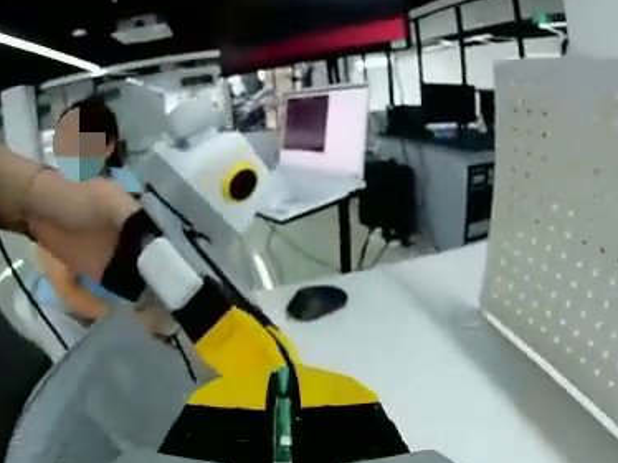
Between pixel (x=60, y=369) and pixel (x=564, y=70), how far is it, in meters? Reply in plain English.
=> The actual distance between pixel (x=564, y=70) and pixel (x=60, y=369) is close to 0.543m.
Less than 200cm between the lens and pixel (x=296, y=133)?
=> Yes
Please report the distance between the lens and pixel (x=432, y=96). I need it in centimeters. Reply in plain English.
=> Pixel (x=432, y=96) has a depth from the camera of 280.2cm.
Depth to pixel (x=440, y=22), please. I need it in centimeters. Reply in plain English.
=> In this image, the depth of pixel (x=440, y=22) is roughly 421.2cm.
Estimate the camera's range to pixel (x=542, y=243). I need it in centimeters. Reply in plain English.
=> Relative to the camera, pixel (x=542, y=243) sits at a depth of 36.4cm.
